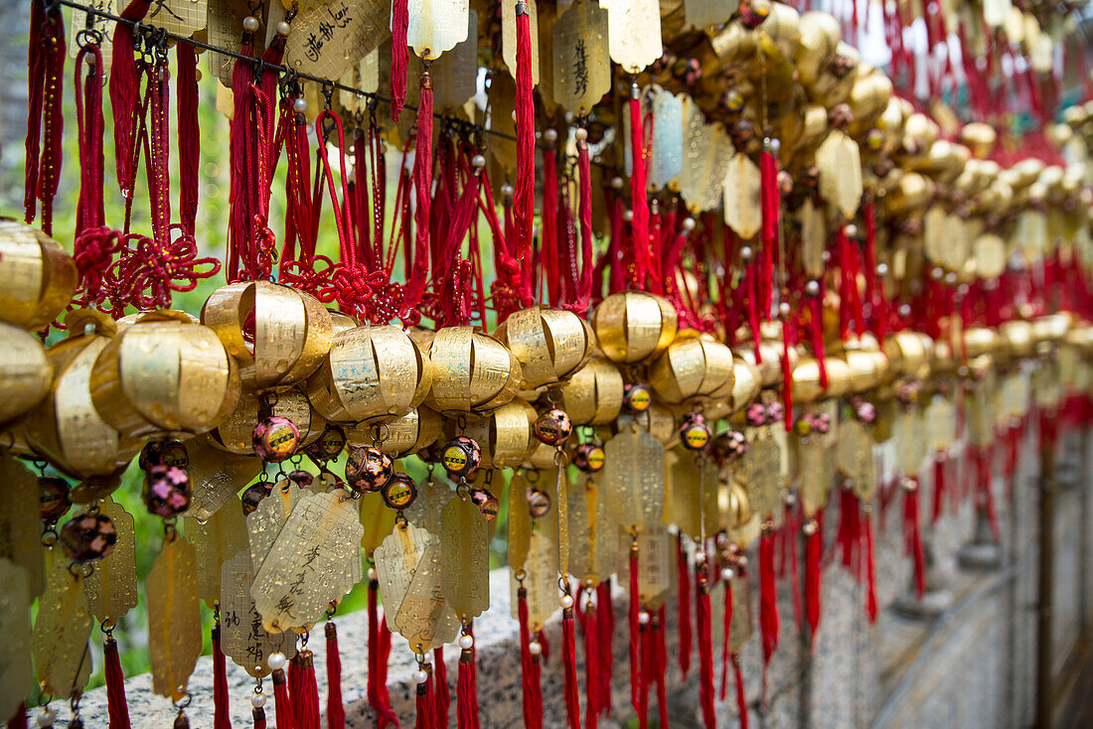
Question: Measure the hanging prayer tag @ (174, 619) for me, longest side. (Unit: millimeters) Roughly is fine. Just the number.
Answer: 56

Question: How much length does the red tassel @ (638, 188) have (millimeters)? Roughly is fine. Just the number.
Answer: 93

Question: The red fringe @ (188, 134) — real length (millimeters)? Roughly is fine. Just the number.
Answer: 73

Question: would the hanging prayer tag @ (174, 619) be more than 35 mm across
Answer: No

Question: Before I do anything, I need to know how wide the red tassel @ (638, 188) is. (Unit: millimeters) Roughly is fine. Just the number.
Answer: 7

Question: I'm wondering how far the red fringe @ (188, 134) is from the golden bell @ (76, 408). (Unit: millimeters) Roughly is fine. Just the number.
Answer: 130

